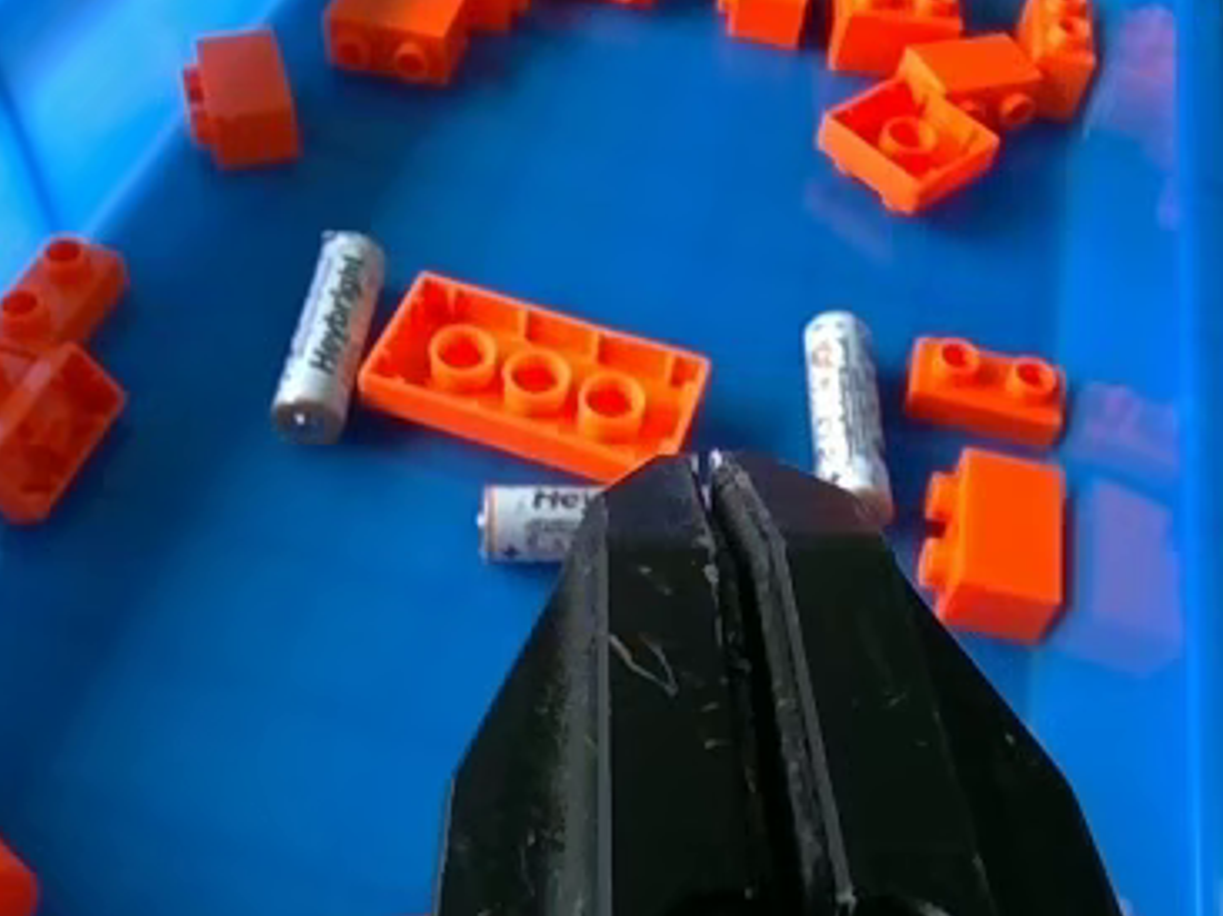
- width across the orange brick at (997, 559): 2.1 cm.
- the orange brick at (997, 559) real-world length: 3.2 cm.
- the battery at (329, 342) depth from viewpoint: 24.1 cm.
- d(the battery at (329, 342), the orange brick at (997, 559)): 12.3 cm.
